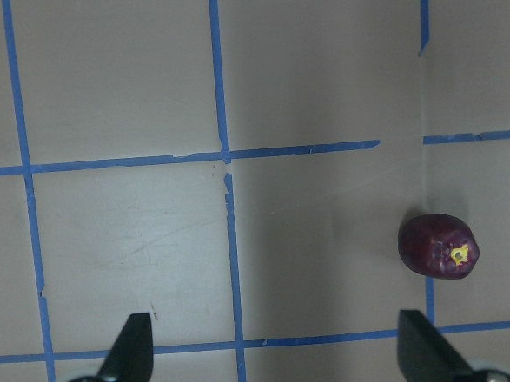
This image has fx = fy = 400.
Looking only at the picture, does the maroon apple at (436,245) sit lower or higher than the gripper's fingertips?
Higher.
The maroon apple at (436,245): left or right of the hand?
Right.
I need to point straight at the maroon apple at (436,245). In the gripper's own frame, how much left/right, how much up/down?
Right by 19.6cm / down by 4.6cm.
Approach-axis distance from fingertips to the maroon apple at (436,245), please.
~26.6cm.
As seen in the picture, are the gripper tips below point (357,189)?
Yes.
